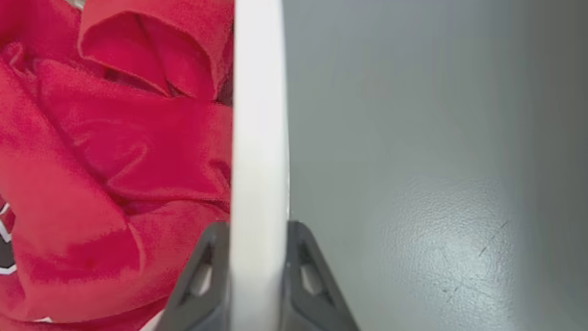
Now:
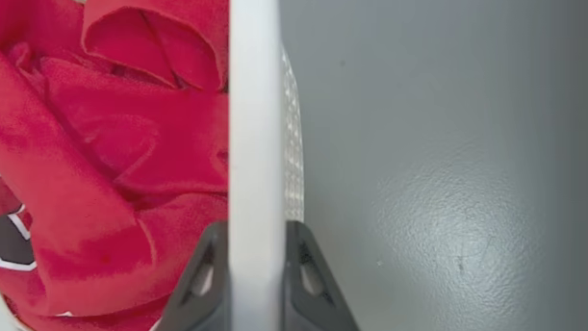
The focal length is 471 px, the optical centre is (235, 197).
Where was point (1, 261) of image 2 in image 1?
moved
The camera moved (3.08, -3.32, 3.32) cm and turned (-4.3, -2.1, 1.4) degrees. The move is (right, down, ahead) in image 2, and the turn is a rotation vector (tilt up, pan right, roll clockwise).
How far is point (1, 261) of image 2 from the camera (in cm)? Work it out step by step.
Same point in image 1: it moved, so can't triangulate
Estimated depth ≈ 18.6 cm
